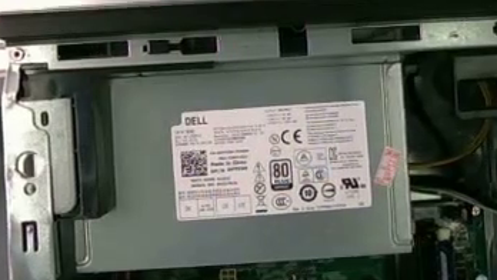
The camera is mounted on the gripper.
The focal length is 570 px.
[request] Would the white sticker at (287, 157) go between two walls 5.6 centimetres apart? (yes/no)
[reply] yes
